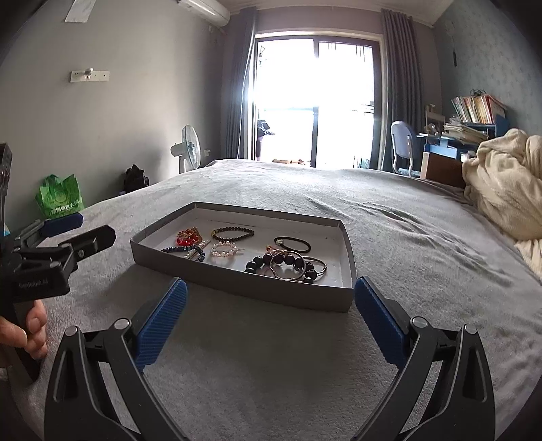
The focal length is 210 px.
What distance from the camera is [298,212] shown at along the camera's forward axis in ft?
1.611

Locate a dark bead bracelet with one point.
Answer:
(233, 234)

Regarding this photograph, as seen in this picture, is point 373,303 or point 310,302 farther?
point 310,302

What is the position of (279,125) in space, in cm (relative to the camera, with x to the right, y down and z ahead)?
(16.8, -144.7, 288.3)

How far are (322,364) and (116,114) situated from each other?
72.47 inches

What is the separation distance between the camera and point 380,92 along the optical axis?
75.46 inches

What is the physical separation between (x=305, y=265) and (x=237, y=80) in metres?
2.731

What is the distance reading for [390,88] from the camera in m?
1.686

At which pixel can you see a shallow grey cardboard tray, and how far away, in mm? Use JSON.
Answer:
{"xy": [216, 281], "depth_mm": 222}

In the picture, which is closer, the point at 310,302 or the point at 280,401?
the point at 280,401

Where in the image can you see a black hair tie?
[292,244]

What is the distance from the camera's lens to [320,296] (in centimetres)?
20.0

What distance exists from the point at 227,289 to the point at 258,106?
302.3 centimetres

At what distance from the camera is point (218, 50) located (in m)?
2.024

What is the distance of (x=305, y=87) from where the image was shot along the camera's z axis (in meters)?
2.405

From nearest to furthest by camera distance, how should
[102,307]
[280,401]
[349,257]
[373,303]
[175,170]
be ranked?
[373,303]
[280,401]
[102,307]
[349,257]
[175,170]

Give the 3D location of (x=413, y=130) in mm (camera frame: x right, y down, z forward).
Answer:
(953, -609, 1029)

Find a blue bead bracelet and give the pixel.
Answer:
(184, 252)

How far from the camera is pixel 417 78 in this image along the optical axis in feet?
4.861

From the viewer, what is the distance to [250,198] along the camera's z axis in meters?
0.564

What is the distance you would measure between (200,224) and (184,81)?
7.006 feet
